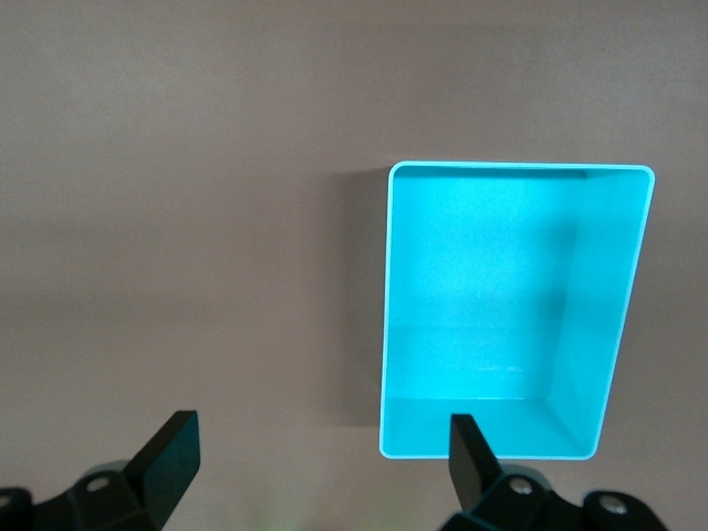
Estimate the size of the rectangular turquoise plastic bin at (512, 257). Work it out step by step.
Physical size ≈ 32.4 cm
Edges: (511, 457), (521, 164)
Apparent size = sqrt((521 - 511)^2 + (457 - 164)^2) = 293 px
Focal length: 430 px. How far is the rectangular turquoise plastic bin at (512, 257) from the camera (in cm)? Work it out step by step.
Distance = focal length * physical size / apparent size = 430 * 32.4 / 293 = 47.5 cm
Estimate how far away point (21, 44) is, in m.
0.442
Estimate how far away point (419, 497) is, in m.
0.603
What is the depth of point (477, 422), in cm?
51.7
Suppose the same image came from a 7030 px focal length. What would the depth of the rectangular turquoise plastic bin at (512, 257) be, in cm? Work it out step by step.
Distance = focal length * physical size / apparent size = 7030 * 32.4 / 293 = 777.4 cm
